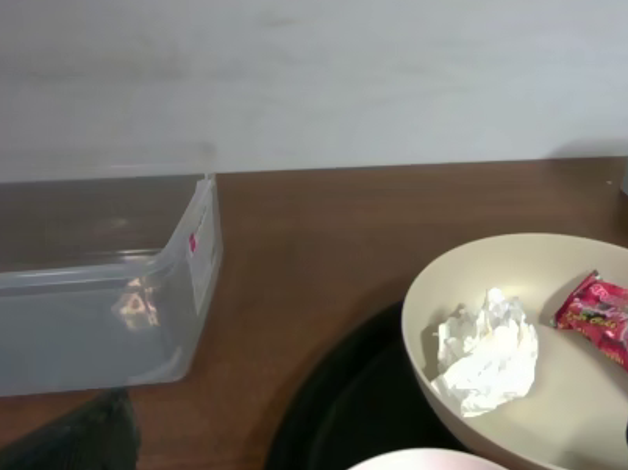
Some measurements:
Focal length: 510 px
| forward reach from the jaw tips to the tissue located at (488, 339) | 16.6 centimetres |
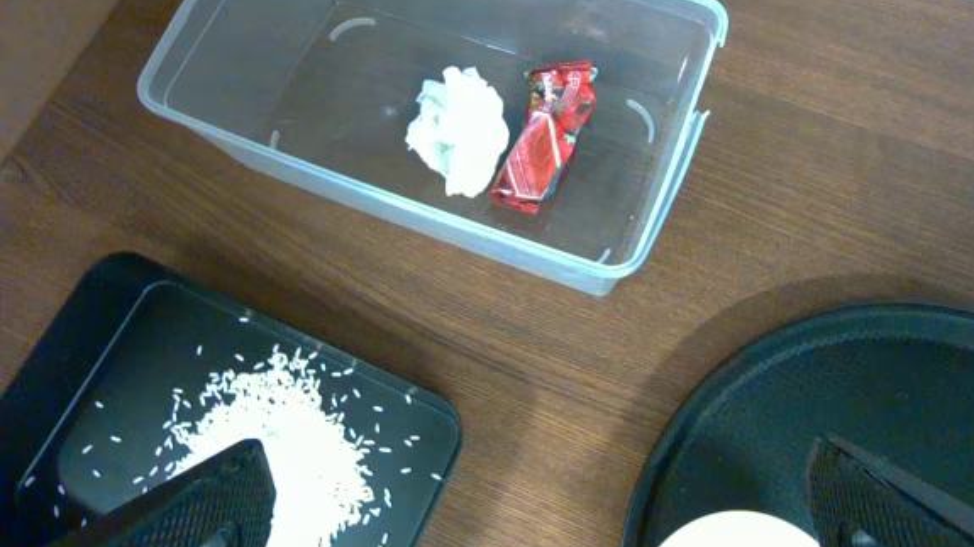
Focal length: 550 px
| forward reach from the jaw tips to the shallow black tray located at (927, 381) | 21.5 centimetres |
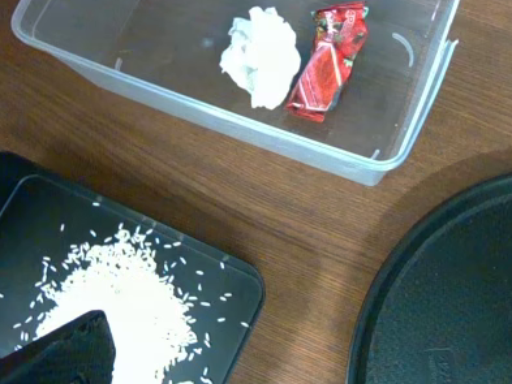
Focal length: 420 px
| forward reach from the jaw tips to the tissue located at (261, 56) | 30.9 centimetres |
